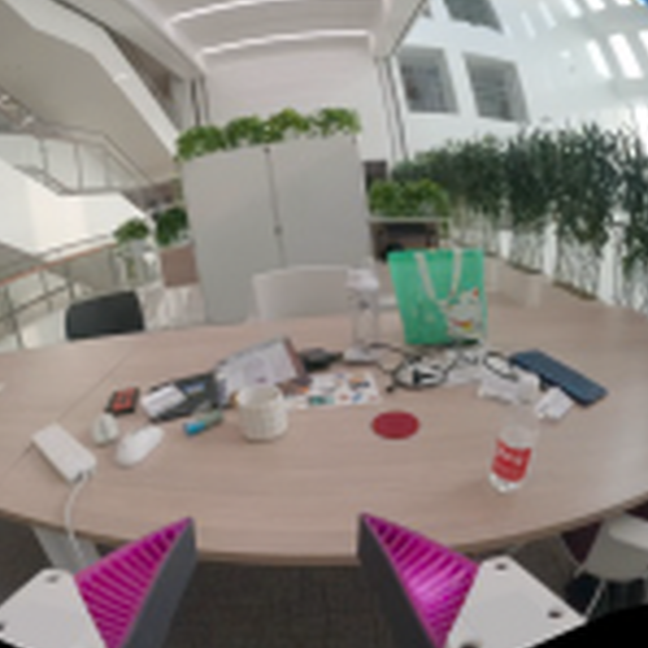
checking depth order, the green translucent jug-like container seen at (437, 293) or the small red-capped white bottle seen at (511, 450) nearer the camera?
The small red-capped white bottle is closer to the camera.
What's the spatial distance between the flat red disc seen at (397, 428) and the small red-capped white bottle seen at (511, 450)? Report lengths in centimetres.
About 24.3 centimetres.
From where this photo was taken, how far away is the large oval pale wooden table seen at (228, 502)? Report lengths in centimetres.
50.6 centimetres, roughly.
Depth of the flat red disc seen at (397, 428) from the viewer? Report lengths in centimetres.
It's roughly 66.3 centimetres from the lens.
What is the distance between the camera and the spot at pixel (437, 419)? Report lengths in centimetres.
67.9 centimetres or so.
depth of the spot at pixel (210, 358)
Report lengths in centimetres.
Approximately 106.9 centimetres.
